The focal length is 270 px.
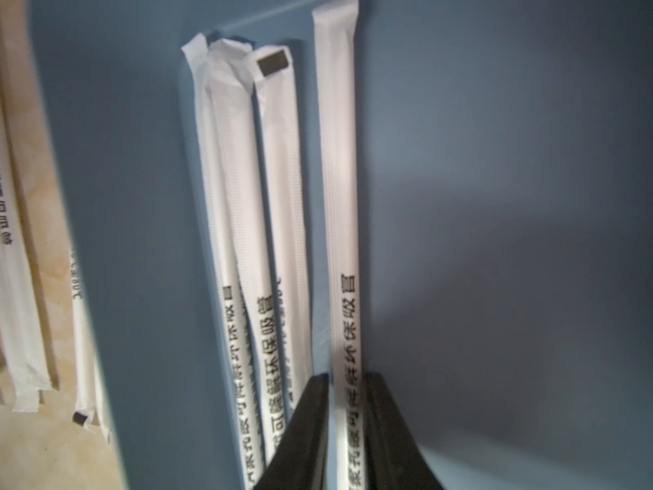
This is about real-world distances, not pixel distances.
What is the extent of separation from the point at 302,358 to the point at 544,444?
8.9 centimetres

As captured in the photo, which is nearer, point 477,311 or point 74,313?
point 477,311

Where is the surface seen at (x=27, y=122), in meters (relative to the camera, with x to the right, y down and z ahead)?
(-0.149, -0.057, 0.144)

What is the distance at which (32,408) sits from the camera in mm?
173

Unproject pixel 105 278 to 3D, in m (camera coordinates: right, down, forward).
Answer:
(-0.068, 0.009, 0.088)

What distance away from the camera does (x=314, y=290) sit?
106mm

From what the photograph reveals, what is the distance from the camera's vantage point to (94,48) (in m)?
0.085

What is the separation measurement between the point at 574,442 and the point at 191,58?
182mm

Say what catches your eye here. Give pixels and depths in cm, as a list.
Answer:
- white paper-wrapped straw (335, 190): 9.4 cm

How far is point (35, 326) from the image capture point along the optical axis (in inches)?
6.35

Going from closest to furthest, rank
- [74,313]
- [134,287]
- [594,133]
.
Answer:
1. [594,133]
2. [134,287]
3. [74,313]

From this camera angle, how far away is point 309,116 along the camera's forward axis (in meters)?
0.094

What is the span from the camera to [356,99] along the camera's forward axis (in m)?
0.091

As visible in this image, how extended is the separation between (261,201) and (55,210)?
122 mm

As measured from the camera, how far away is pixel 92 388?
6.13 inches

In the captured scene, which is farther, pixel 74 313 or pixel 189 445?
pixel 74 313

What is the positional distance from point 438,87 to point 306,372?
0.349ft

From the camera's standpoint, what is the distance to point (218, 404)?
0.121 meters
